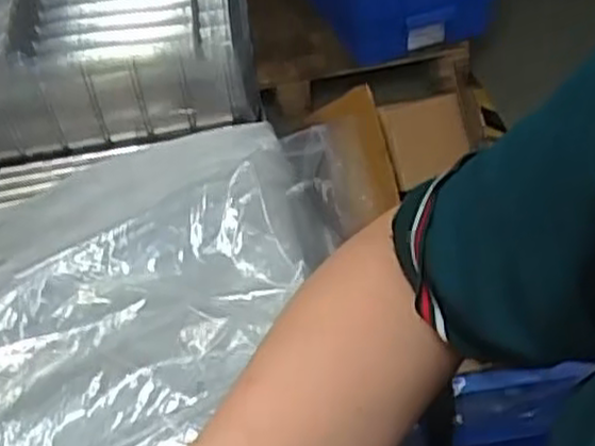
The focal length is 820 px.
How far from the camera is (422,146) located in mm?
913

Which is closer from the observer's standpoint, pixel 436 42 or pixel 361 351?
pixel 361 351

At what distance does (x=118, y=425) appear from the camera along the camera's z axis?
1.308ft

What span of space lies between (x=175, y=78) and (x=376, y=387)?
26.3cm

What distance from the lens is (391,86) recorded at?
1.791m

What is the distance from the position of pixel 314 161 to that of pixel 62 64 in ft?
0.538

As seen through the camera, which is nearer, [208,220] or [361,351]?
[361,351]

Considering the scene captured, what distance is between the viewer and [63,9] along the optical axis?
0.545 metres

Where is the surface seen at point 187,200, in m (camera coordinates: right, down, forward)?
(-0.064, -0.013, 0.479)

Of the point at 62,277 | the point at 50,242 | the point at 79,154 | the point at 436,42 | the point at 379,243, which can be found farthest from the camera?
the point at 436,42

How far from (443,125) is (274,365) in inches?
23.73

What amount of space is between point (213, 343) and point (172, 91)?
18.2cm

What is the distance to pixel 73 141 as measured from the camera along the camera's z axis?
0.546 m

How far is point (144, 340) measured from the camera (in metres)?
0.421

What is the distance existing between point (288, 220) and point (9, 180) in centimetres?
19.3

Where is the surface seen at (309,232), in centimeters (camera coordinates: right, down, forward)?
(0.7, 0.6, 48.6)

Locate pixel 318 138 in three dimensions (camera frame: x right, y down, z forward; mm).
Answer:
(13, -51, 499)

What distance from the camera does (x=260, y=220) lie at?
0.475m

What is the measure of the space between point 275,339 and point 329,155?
18.3cm

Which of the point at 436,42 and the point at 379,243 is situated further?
the point at 436,42

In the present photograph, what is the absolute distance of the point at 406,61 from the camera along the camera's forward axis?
1769 millimetres

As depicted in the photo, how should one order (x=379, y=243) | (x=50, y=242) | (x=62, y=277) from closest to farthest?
1. (x=379, y=243)
2. (x=62, y=277)
3. (x=50, y=242)

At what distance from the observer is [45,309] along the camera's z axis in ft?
1.435
